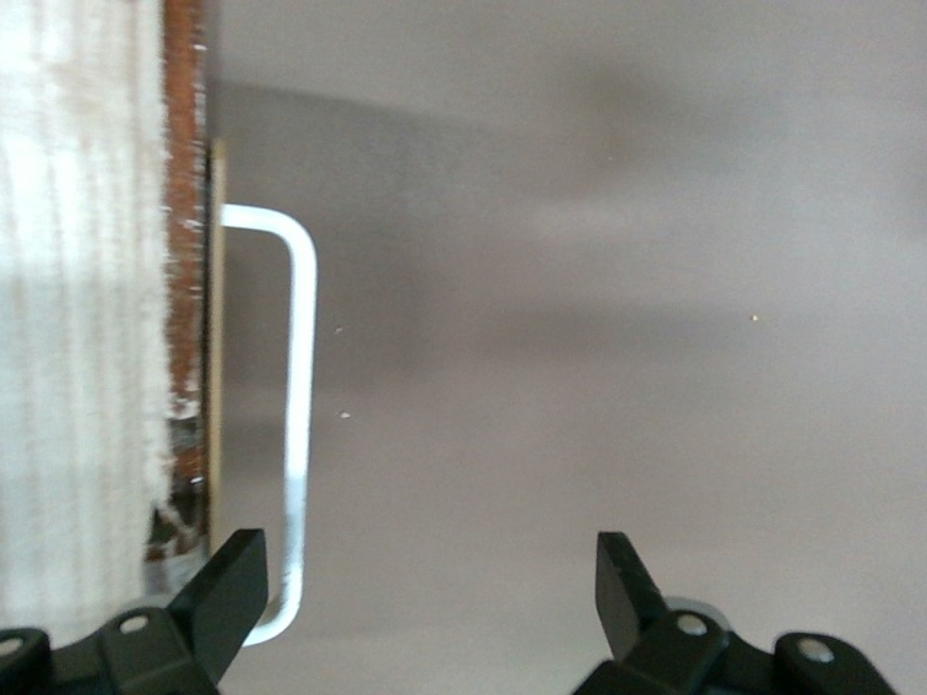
Compared with the fingertips, the handle at (281, 608) sits off to the side by 4.5 inches to the left.
Looking down the gripper's axis, the fingertips are behind the handle at (281, 608) by 7.8 inches.
